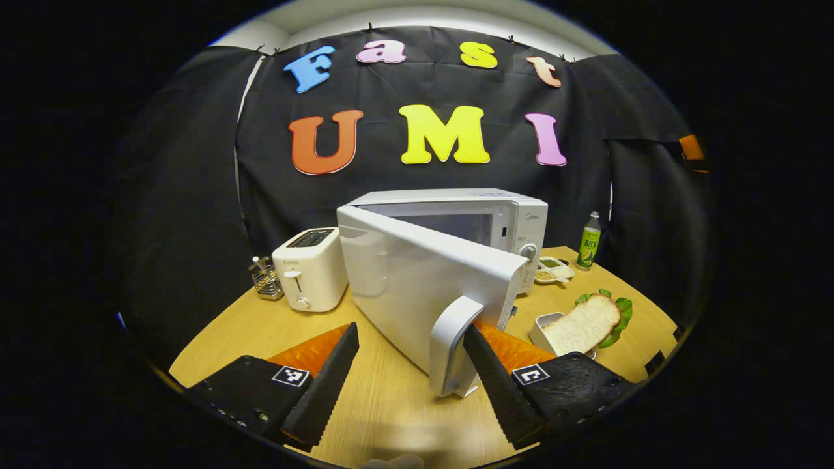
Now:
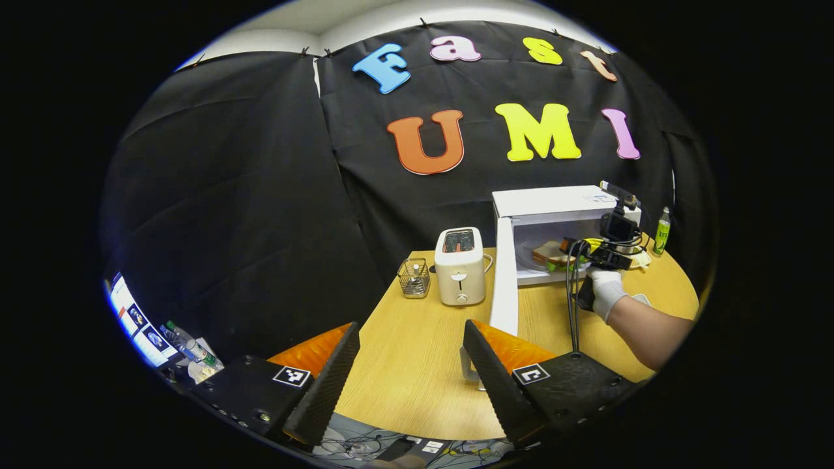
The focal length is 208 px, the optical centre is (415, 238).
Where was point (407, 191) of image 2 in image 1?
[294, 191]
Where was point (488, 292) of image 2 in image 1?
[342, 300]
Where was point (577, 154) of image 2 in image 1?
[485, 158]
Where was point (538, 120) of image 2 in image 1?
[444, 122]
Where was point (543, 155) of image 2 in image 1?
[443, 158]
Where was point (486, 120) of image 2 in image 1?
[387, 120]
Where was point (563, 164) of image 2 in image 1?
[468, 169]
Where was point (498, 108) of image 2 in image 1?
[402, 109]
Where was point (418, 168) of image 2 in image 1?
[307, 167]
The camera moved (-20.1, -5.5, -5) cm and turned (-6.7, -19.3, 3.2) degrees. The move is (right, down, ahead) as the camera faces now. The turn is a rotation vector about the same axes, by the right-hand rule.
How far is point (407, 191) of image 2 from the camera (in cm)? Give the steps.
Same point in image 1: (294, 191)
Lens distortion: too large to triangulate
Depth by eye ≈ 82.1 cm
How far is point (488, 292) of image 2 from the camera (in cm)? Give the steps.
Same point in image 1: (342, 300)
Lens distortion: too large to triangulate
Depth by eye ≈ 53.0 cm
